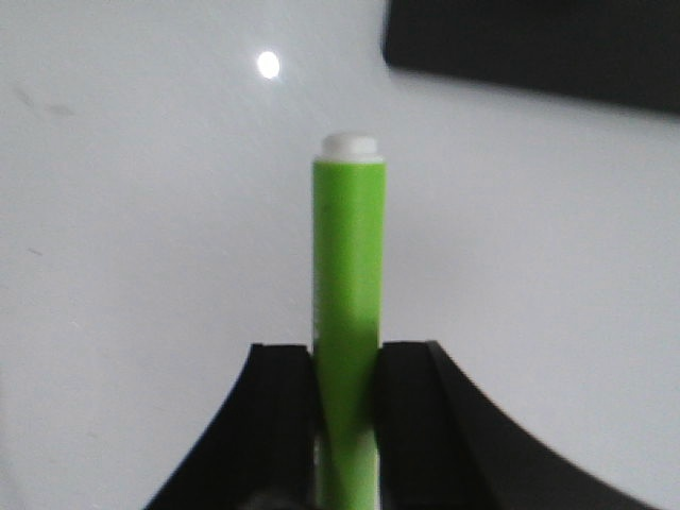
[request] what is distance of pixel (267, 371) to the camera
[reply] 100 millimetres
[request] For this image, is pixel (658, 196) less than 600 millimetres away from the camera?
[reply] yep
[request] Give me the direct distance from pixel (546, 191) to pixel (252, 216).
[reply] 142 millimetres
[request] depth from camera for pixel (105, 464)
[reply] 241 millimetres
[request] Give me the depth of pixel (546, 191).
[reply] 252 millimetres
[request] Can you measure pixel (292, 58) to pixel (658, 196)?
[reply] 189 millimetres
